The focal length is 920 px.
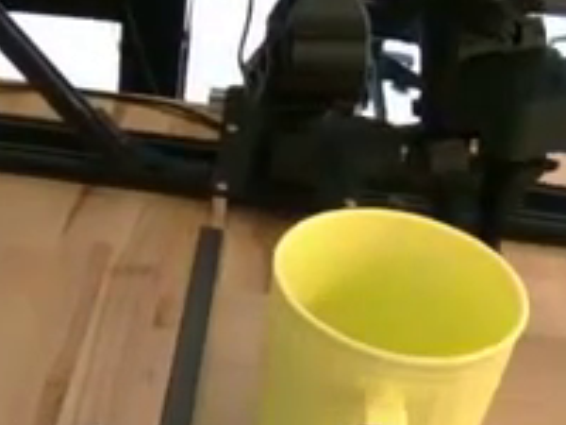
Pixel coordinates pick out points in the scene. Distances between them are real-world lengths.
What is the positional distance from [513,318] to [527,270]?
0.479 meters

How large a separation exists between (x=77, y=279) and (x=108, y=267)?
0.028m

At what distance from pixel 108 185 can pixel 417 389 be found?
21.68 inches

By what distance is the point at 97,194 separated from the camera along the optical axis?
0.782m

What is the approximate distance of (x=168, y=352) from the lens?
62.2 cm

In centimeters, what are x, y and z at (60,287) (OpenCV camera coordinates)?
(-16.5, 5.5, 66.4)

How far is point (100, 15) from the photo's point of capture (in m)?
1.085

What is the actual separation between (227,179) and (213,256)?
37.0cm

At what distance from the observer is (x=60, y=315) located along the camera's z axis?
0.639m

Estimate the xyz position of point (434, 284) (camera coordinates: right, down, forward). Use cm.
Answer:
(5.5, 2.8, 35.2)

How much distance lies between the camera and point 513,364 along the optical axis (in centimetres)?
43.8

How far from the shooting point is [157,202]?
2.566 ft

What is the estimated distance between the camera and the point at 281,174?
780 millimetres

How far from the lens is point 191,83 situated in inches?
43.28

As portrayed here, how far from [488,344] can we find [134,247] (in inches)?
17.33

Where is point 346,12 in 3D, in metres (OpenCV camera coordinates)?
(0.045, -0.150, 0.730)

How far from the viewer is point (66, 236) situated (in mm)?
722

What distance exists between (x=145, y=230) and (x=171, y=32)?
1.351 feet
